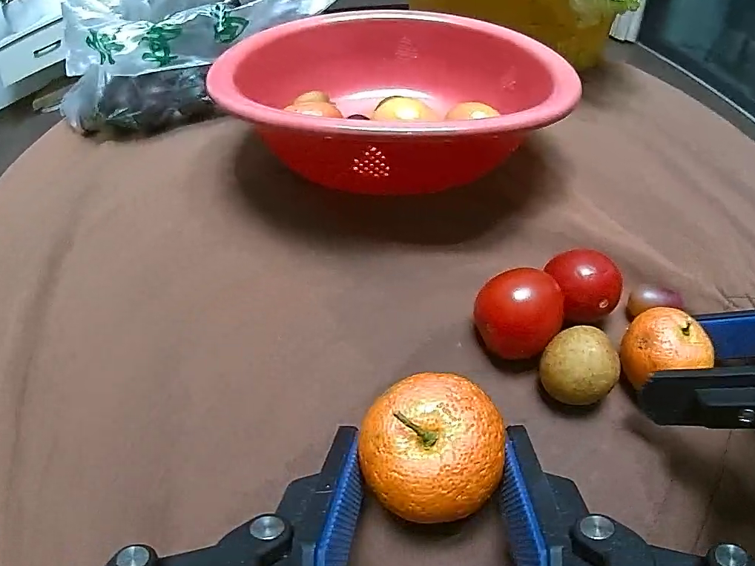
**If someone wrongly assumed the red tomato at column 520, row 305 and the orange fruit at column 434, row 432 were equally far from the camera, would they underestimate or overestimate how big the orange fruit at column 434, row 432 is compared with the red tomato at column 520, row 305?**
overestimate

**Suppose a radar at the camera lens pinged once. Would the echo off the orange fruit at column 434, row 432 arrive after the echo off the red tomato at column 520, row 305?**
no

